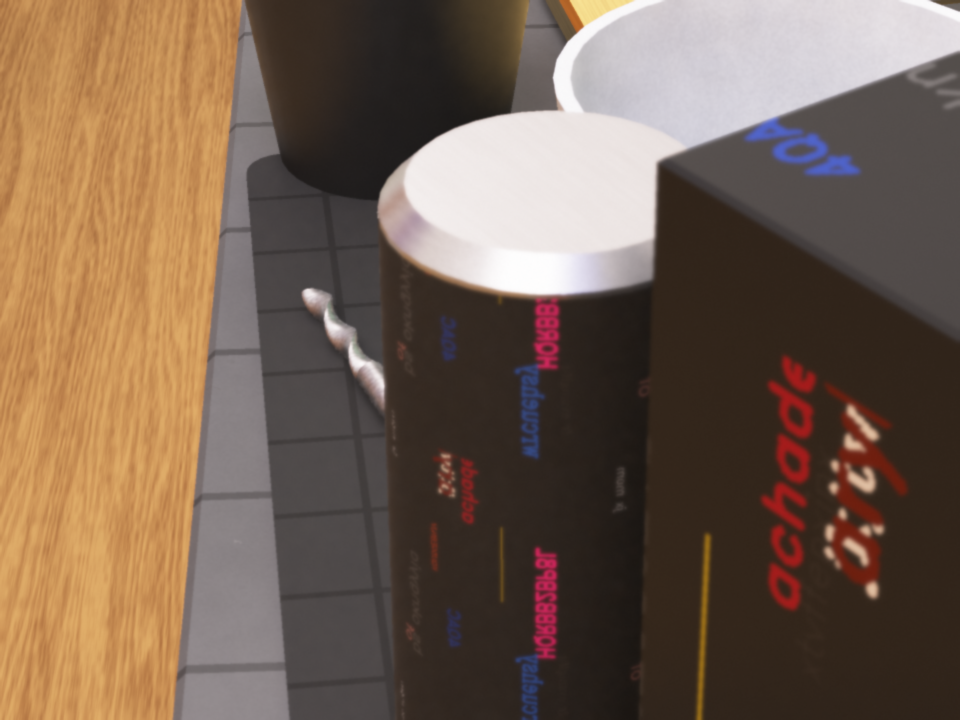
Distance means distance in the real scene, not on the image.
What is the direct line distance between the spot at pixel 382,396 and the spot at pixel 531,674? 17.5 cm
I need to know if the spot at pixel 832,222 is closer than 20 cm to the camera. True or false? False
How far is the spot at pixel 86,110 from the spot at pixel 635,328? roughly 245.9 cm
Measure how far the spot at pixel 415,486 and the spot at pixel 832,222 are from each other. About 11.0 cm apart.
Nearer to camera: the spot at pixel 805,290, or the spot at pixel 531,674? Should be the spot at pixel 805,290.
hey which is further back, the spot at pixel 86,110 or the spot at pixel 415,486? That's the spot at pixel 86,110.
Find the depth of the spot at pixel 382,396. Maybe 56.7 cm.
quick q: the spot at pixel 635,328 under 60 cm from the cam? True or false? True
